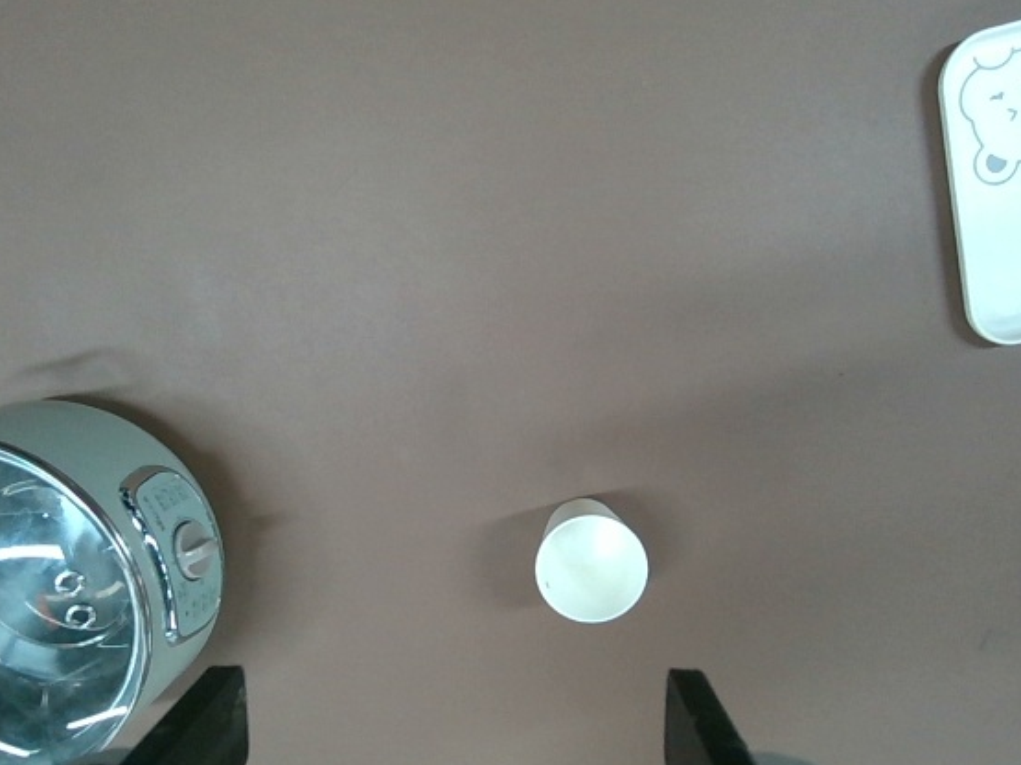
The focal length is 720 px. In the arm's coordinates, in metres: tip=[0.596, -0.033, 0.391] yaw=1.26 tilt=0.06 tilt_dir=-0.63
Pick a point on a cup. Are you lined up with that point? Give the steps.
Cup: at (591, 559)
Going straight down, the gripper lands at: (497, 444)
Error right in the picture ≈ 0.065 m
Error up in the picture ≈ -0.071 m
Picture right, in the arm's axes = (cos(yaw), sin(yaw)) = (cos(1.26), sin(1.26)) = (0.306, 0.952)
Picture up, in the arm's axes = (-sin(yaw), cos(yaw)) = (-0.952, 0.306)
Move = error right × picture right + error up × picture up = 0.065 × (0.306, 0.952) + (-0.071) × (-0.952, 0.306) = (0.087, 0.040) m
New position = tip + move = (0.596, -0.033) + (0.087, 0.040) = (0.683, 0.007) m
Distance to move = √(0.087² + 0.040²) = 0.096 m
Lined up (within 0.02 m)? 0.096 ≥ 0.02, so no
